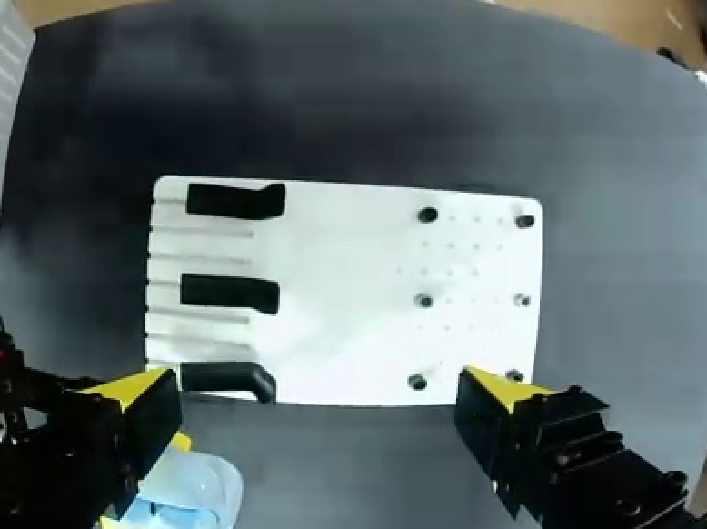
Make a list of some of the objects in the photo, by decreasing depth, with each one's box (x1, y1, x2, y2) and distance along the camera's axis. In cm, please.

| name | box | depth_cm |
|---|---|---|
| white plastic board | [145, 176, 542, 405] | 26.5 |
| black plastic handle | [185, 184, 287, 222] | 24.3 |
| black plastic handle | [180, 362, 276, 404] | 23.8 |
| black plastic handle | [180, 274, 280, 314] | 23.2 |

